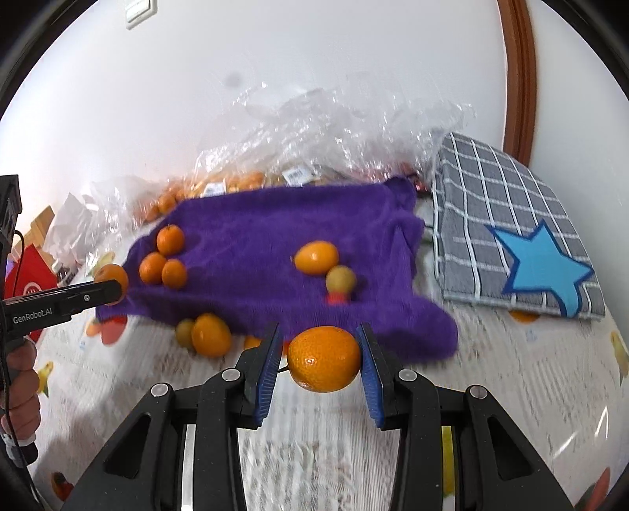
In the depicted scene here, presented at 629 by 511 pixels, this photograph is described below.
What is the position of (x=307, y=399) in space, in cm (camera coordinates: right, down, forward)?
(-0.8, 9.2, 15.2)

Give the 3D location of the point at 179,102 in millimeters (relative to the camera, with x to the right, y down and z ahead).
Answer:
(-298, -355, 361)

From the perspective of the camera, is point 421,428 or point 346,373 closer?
point 421,428

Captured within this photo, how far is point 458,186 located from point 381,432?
289 mm

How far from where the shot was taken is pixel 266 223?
1.055 ft

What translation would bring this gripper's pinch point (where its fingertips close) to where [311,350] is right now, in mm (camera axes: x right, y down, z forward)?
(-4, -3, -34)

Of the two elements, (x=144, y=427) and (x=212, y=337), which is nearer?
(x=144, y=427)

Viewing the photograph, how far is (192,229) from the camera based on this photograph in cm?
33.5

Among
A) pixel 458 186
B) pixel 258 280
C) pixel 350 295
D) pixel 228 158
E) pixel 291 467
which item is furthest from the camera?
pixel 228 158

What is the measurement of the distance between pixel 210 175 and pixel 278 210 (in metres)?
0.191

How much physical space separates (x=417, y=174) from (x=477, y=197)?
0.309ft

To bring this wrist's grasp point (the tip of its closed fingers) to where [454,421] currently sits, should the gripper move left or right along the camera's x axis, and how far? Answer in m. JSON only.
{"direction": "right", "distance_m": 0.045}

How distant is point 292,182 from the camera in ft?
1.169

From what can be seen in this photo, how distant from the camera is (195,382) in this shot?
0.537 ft

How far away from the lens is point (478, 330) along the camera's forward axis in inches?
6.64

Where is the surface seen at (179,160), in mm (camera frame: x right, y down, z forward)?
(-316, -244, 442)

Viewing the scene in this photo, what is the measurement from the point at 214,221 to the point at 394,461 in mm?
366

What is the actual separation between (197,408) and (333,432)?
4.11 inches

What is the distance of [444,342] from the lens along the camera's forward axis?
0.503 feet

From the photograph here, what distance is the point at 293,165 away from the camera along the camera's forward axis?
1.210 feet

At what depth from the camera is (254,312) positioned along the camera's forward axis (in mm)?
175

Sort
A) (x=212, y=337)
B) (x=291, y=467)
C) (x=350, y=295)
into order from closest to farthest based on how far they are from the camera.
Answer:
(x=291, y=467), (x=212, y=337), (x=350, y=295)

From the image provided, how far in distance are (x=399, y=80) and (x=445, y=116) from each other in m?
0.162

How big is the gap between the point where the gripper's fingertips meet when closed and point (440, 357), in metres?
0.095

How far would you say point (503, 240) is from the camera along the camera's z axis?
0.219 m

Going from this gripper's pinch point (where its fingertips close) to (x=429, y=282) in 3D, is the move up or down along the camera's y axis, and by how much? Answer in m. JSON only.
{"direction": "up", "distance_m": 0.022}

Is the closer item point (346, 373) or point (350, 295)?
point (346, 373)
